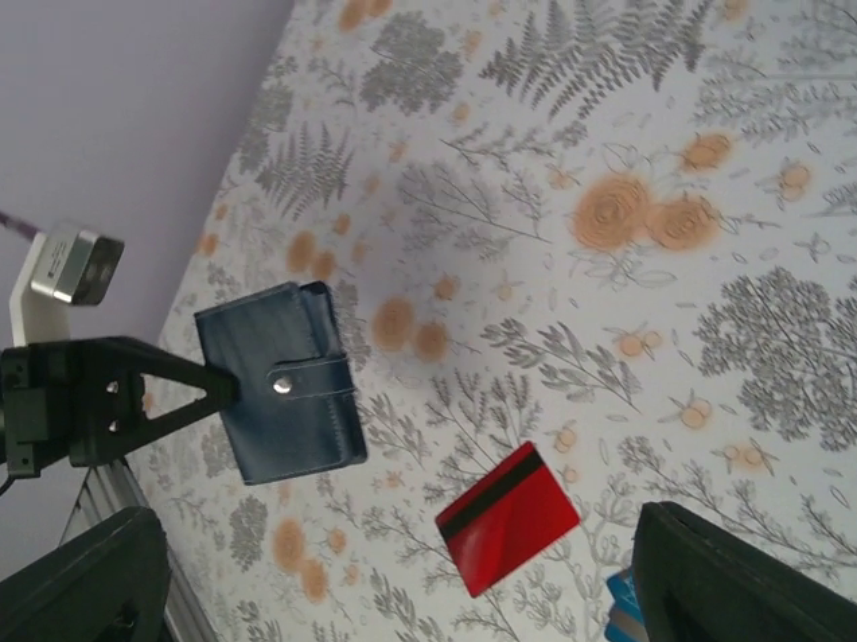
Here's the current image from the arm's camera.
To approach the red card @ (x=513, y=514) from its side facing away from the gripper, should you come in from the left or right, in the camera's view?
=> right
If I widen the canvas only on the side opposite where the red card @ (x=513, y=514) lies relative to the gripper, do I extend the right or left edge?
=> left
